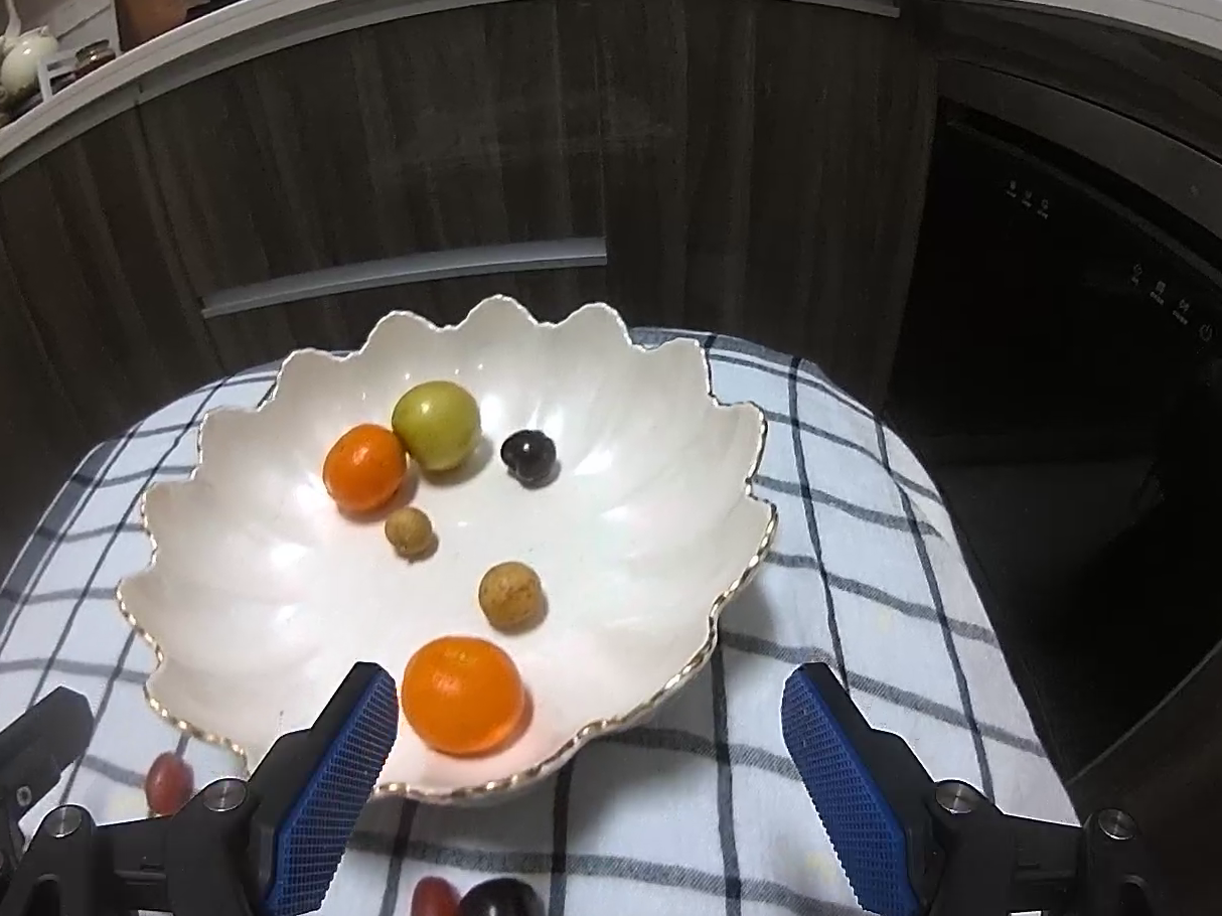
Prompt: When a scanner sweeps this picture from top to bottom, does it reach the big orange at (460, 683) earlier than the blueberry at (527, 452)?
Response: No.

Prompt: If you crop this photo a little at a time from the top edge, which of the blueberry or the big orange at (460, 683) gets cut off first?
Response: The blueberry.

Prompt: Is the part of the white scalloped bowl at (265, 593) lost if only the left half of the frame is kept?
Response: No.

